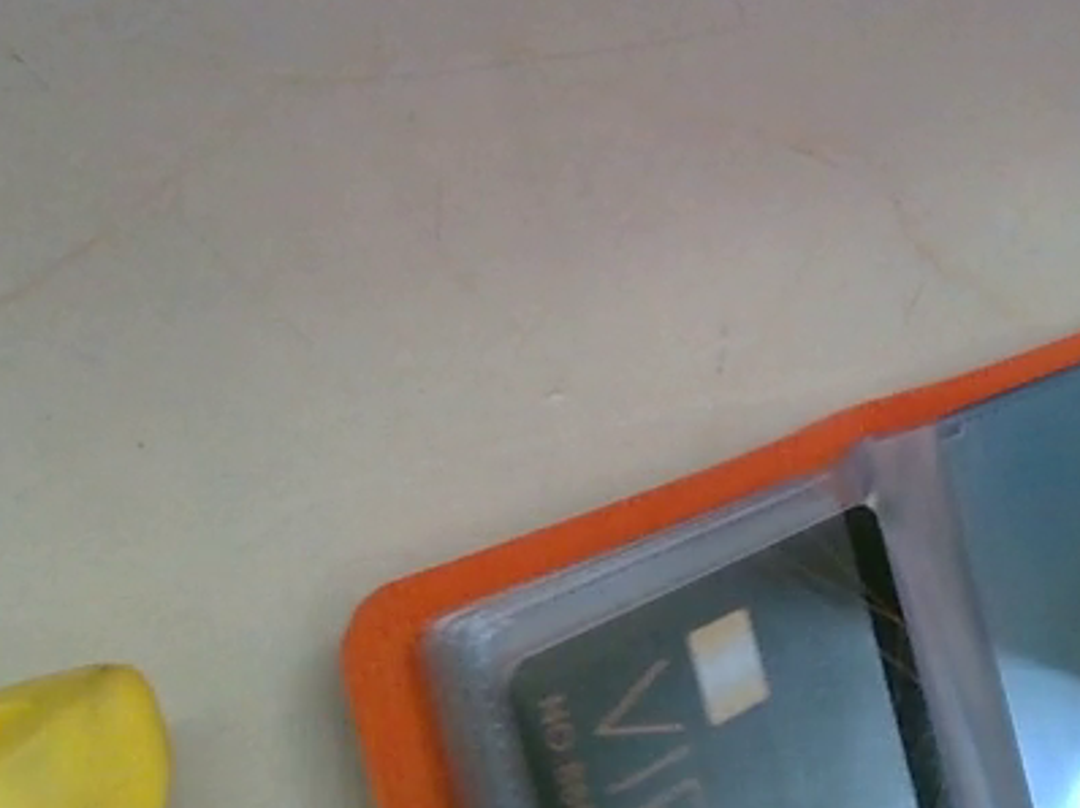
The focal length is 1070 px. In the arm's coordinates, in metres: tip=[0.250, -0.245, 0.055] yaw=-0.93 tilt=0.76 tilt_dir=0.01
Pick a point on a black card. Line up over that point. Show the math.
Black card: pixel (690, 784)
Going straight down, the gripper lands at: (572, 670)
Error right in the image: about 0.014 m
Error up in the image: about -0.014 m
Image right, in the arm's axes = (cos(yaw), sin(yaw)) = (cos(-0.93), sin(-0.93)) = (0.598, -0.802)
Image up, in the arm's axes = (-sin(yaw), cos(yaw)) = (0.802, 0.598)
Move = error right * image right + error up * image up = 0.014 * (0.598, -0.802) + (-0.014) * (0.802, 0.598) = (-0.003, -0.020) m
Goal = tip + move = (0.250, -0.245) + (-0.003, -0.020) = (0.247, -0.265) m
Length of the move = sqrt((-0.003)^2 + (-0.020)^2) = 0.02022 m
Lined up before moving (within 0.02 m)? 0.02022 >= 0.02, so no
